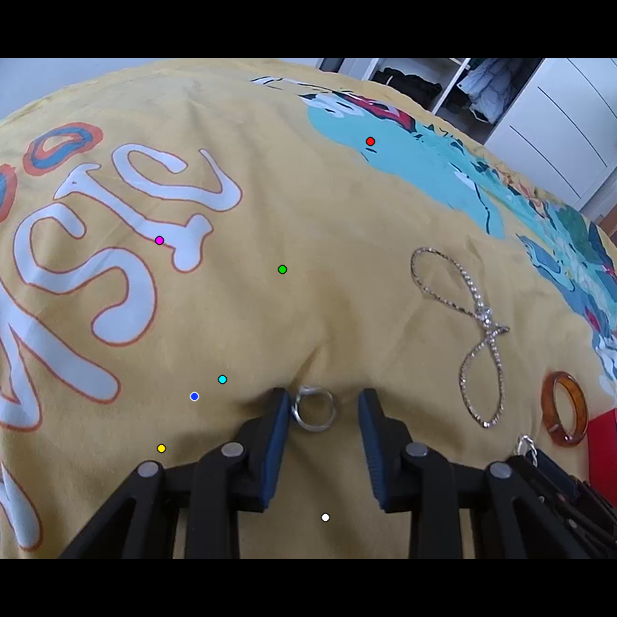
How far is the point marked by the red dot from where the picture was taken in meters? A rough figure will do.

Depth: 0.31 meters.

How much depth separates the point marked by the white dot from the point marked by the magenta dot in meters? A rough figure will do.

Depth difference is 0.04 meters.

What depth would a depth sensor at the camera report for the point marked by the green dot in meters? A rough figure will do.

Depth: 0.14 meters.

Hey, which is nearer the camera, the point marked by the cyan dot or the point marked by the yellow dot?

Closer: the point marked by the yellow dot

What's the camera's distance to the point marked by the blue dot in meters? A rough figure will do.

Somewhere near 0.09 meters.

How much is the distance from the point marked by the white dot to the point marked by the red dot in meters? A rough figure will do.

Estimated: 0.37 meters.

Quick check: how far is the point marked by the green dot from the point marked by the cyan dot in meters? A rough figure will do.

About 0.06 meters, straight-line.

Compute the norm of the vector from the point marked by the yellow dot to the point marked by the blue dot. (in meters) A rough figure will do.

Best guess: 0.02 meters.

